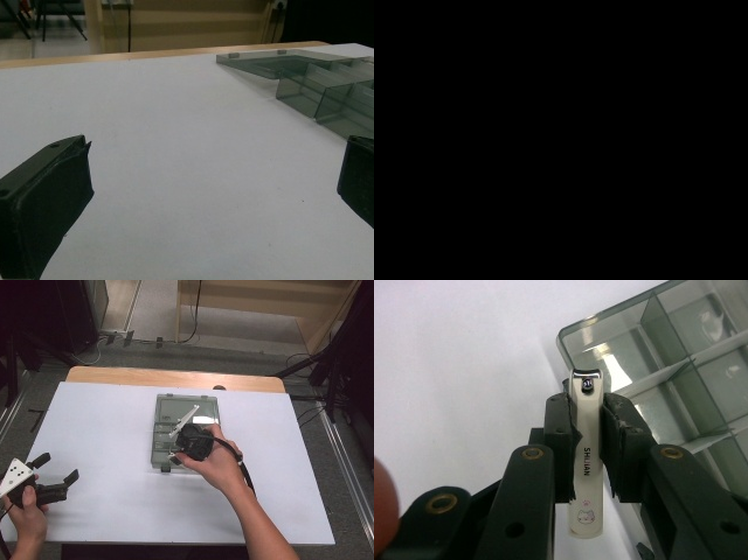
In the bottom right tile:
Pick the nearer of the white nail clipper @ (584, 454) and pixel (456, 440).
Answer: white nail clipper @ (584, 454)
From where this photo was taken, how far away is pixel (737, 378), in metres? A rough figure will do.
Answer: 0.18
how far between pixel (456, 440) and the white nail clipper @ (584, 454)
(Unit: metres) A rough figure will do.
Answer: 0.13
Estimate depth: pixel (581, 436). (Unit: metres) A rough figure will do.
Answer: 0.10
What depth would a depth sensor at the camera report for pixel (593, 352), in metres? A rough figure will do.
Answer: 0.19
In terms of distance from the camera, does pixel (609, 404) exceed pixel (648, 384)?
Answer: No.
